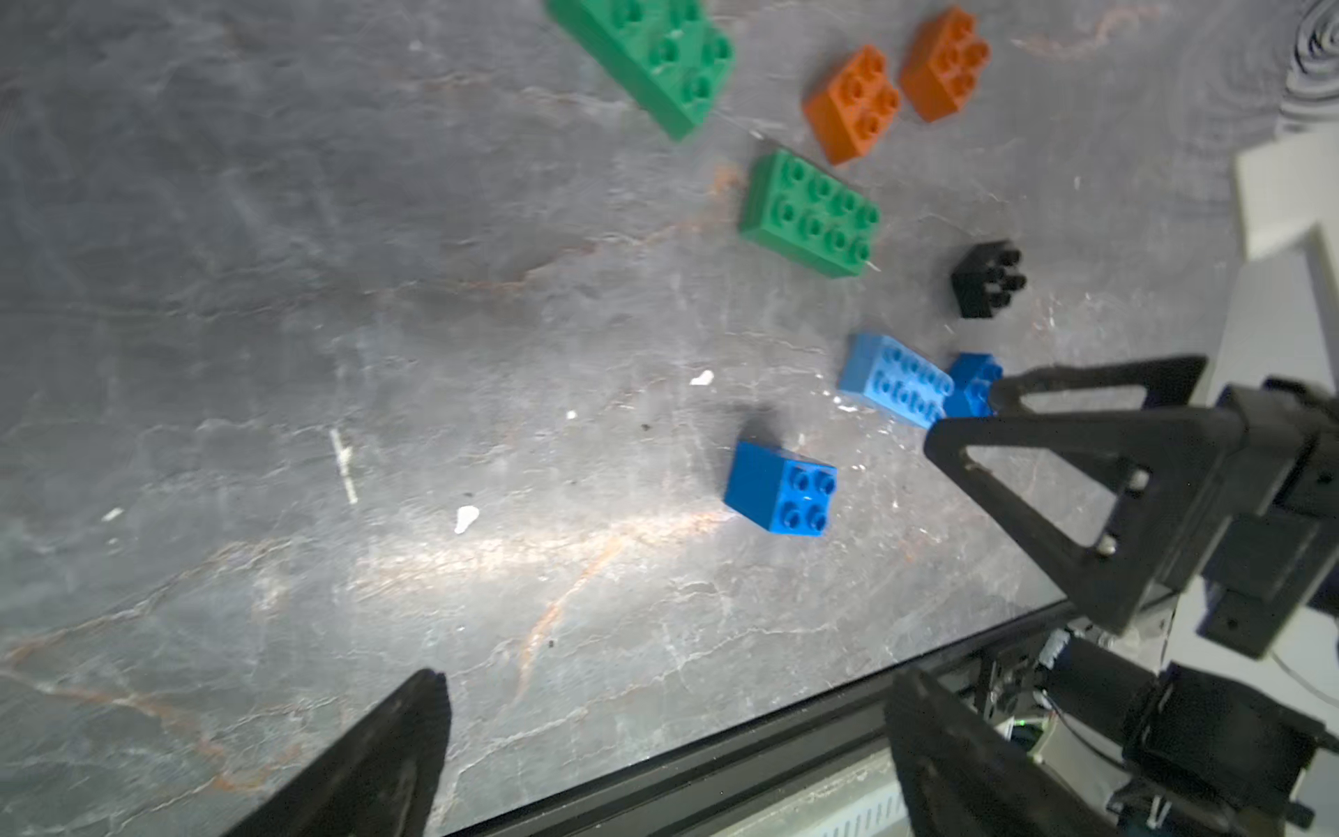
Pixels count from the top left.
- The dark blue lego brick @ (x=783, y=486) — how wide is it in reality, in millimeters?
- 33 mm wide.
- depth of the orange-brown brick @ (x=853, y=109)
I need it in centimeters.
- About 20.8 cm from the camera.
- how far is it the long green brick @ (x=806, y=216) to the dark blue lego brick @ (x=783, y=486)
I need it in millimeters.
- Looks like 111 mm.
